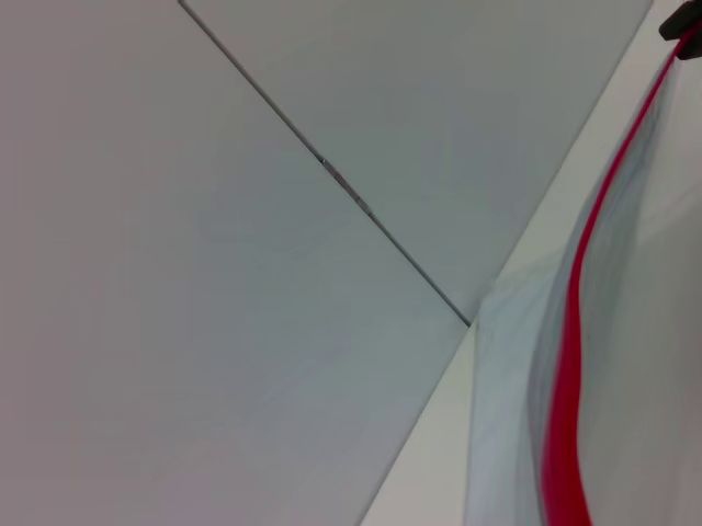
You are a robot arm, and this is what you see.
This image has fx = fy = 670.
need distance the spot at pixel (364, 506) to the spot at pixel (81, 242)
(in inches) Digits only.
9.4
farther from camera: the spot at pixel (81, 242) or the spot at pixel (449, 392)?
spot at pixel (449, 392)
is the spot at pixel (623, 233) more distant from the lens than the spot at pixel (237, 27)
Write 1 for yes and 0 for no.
1
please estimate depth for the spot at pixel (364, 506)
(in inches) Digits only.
16.8
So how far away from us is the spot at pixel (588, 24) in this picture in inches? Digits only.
21.5
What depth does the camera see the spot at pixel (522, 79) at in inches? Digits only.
19.7
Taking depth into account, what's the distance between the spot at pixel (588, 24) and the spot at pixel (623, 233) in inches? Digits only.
8.2
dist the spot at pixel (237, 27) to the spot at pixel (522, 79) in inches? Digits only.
9.2
